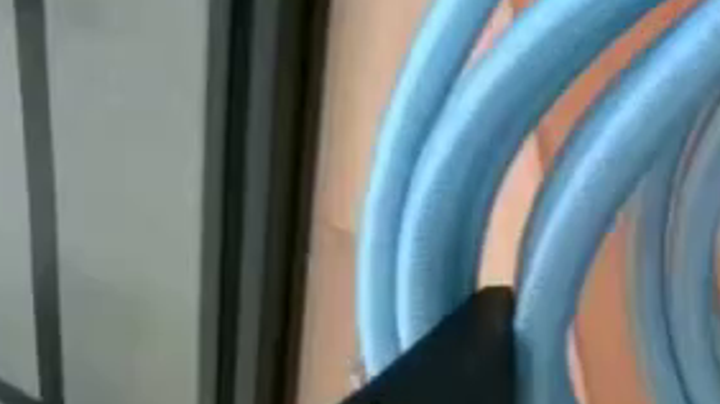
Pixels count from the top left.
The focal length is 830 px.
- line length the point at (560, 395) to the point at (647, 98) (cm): 3.7
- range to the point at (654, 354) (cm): 11.9
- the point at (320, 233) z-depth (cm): 22.9
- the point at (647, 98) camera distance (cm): 8.4
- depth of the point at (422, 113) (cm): 9.8
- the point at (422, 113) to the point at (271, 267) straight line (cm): 14.3
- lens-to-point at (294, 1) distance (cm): 20.0
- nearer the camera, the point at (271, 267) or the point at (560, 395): point at (560, 395)
